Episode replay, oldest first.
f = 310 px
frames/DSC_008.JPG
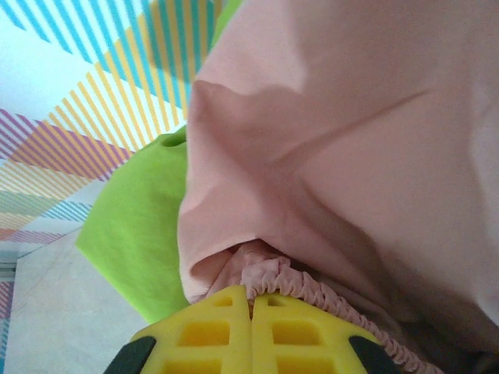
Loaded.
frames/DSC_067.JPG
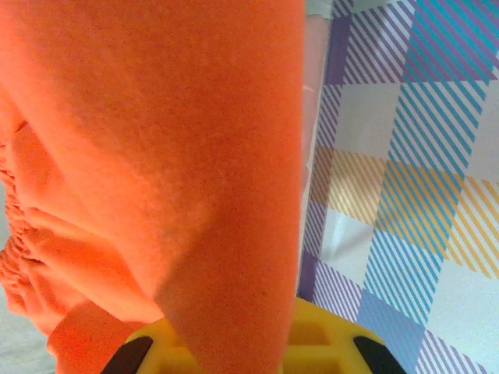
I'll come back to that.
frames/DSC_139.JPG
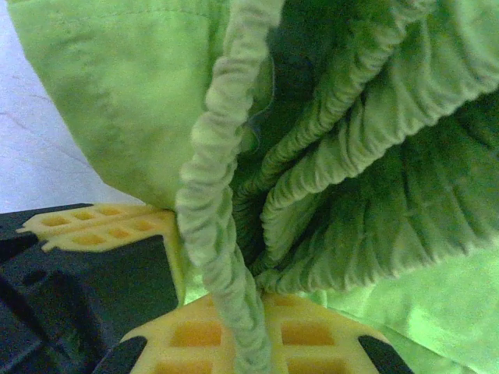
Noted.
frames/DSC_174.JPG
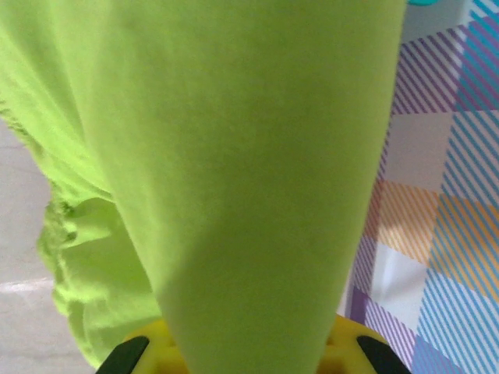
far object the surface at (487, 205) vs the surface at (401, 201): the surface at (401, 201)
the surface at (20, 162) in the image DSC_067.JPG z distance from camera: 14.7 centimeters
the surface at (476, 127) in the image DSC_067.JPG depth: 28.4 centimeters
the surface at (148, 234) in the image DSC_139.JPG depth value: 11.2 centimeters
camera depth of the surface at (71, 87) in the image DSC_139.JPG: 9.7 centimeters
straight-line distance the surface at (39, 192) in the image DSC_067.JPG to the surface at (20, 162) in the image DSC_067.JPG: 1.8 centimeters
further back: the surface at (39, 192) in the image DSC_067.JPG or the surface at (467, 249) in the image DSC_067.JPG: the surface at (467, 249) in the image DSC_067.JPG
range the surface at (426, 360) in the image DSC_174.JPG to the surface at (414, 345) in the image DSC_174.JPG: 2.0 centimeters
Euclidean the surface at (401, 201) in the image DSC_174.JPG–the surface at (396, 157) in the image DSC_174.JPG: 5.8 centimeters
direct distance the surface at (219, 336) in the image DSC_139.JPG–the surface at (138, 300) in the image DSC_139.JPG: 4.8 centimeters
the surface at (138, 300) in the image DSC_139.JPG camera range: 10.4 centimeters
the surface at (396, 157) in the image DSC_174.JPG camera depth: 39.9 centimeters
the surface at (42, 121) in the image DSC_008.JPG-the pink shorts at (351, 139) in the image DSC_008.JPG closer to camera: the pink shorts at (351, 139) in the image DSC_008.JPG
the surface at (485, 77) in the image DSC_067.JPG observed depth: 27.6 centimeters
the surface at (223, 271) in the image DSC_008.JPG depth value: 10.8 centimeters
